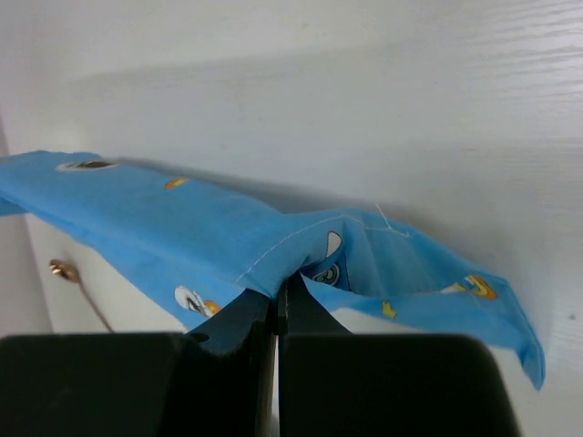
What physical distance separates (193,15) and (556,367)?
0.338m

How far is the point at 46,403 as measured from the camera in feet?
0.098

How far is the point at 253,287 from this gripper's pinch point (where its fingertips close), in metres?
0.039

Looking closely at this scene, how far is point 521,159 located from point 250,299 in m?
0.151

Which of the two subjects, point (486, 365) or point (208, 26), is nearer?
point (486, 365)

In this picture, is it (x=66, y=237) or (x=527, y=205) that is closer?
(x=527, y=205)

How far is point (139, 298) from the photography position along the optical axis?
18.02 inches

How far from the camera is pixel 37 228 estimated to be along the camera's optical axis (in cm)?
64.1

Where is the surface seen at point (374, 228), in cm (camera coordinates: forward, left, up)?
(20.8, -4.7, -0.4)

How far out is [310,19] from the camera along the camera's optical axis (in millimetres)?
224

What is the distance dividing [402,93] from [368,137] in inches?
1.23

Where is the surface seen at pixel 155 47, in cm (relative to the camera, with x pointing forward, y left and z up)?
(32.3, 12.5, 15.7)

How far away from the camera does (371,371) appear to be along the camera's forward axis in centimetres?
3.1

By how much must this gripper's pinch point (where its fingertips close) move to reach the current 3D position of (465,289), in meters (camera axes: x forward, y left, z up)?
(0.041, -0.097, -0.017)

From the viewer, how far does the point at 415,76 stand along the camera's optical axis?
7.55 inches

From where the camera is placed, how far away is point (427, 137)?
195 millimetres

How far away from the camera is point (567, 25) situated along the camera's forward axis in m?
0.153

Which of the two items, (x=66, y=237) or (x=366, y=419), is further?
(x=66, y=237)

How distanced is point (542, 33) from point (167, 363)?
0.656 ft

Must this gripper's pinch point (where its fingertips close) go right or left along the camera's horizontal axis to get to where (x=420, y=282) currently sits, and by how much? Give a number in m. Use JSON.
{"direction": "right", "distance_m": 0.074}

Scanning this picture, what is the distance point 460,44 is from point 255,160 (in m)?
0.157

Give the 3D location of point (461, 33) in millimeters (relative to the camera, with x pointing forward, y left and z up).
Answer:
(175, -83, 93)

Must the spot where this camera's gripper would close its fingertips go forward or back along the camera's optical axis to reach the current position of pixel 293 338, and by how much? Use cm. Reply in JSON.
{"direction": "back", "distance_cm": 11.5}

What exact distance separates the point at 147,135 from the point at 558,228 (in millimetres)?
346

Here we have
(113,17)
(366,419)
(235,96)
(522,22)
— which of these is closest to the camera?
(366,419)

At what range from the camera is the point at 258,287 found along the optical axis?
0.110 metres

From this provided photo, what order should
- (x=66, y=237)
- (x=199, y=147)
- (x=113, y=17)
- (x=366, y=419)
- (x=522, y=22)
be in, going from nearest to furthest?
(x=366, y=419), (x=522, y=22), (x=199, y=147), (x=113, y=17), (x=66, y=237)
